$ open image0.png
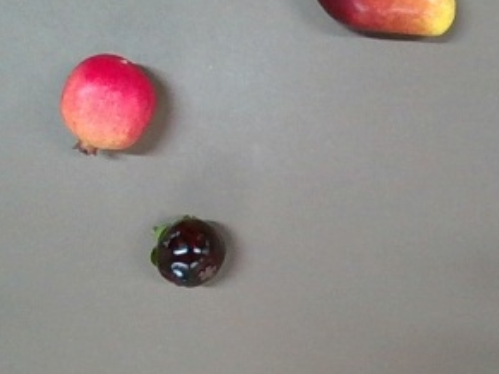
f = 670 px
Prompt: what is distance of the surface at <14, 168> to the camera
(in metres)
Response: 0.654 metres

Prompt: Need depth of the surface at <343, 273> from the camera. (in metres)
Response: 0.606 metres

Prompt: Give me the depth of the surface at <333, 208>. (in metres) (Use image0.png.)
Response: 0.604 metres

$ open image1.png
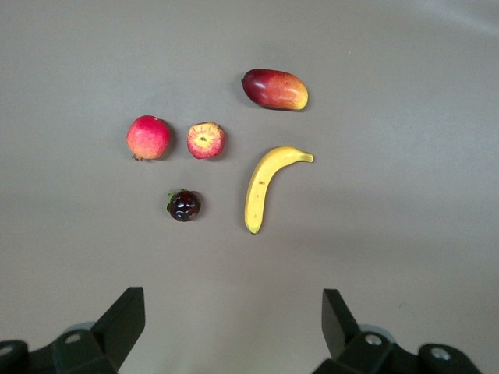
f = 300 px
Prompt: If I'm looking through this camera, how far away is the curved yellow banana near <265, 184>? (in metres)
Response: 0.569 metres

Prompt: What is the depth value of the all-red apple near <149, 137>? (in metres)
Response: 0.531 metres

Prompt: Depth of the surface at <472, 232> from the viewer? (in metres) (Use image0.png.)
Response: 0.584 metres

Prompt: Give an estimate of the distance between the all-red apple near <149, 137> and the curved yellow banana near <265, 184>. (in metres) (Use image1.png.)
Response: 0.225 metres

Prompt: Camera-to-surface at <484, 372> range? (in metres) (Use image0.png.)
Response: 0.589 metres

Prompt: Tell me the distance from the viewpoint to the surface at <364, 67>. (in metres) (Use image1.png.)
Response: 0.570 metres

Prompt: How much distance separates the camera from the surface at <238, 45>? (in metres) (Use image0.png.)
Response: 0.611 metres

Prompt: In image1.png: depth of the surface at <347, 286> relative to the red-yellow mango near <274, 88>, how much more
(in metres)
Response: 0.109 metres

